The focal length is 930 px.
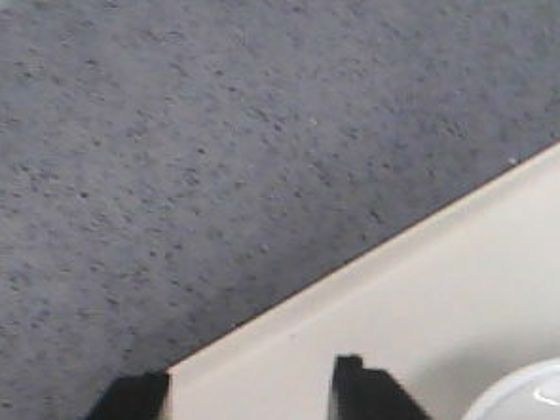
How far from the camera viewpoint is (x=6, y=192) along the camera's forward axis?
41.7cm

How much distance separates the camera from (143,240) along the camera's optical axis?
404 mm

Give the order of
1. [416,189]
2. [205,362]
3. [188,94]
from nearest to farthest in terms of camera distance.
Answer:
1. [205,362]
2. [416,189]
3. [188,94]

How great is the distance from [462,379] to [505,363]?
0.018 metres

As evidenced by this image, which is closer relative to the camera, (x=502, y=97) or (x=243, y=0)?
(x=502, y=97)

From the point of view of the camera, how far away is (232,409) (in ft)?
1.214

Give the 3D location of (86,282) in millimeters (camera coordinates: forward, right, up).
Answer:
(398, -84, -31)

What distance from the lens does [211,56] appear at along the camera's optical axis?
0.439 meters

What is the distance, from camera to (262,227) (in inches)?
15.84

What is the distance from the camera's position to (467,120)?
41.7 cm

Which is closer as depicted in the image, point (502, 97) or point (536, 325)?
point (536, 325)

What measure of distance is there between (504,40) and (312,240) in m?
0.130

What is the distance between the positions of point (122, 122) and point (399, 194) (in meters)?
0.131

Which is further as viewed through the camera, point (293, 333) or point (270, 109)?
point (270, 109)

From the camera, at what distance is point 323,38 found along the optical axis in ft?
1.439

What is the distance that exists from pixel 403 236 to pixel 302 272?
4.5cm

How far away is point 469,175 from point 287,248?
8.5 centimetres

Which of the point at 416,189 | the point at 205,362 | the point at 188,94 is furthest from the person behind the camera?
the point at 188,94

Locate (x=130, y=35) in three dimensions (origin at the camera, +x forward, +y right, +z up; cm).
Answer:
(44.6, -7.2, 8.4)

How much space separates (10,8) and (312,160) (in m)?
0.172

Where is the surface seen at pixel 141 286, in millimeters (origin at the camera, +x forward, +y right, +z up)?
(396, -59, -33)

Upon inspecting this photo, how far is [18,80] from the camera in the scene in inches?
17.32

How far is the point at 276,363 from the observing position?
376 millimetres
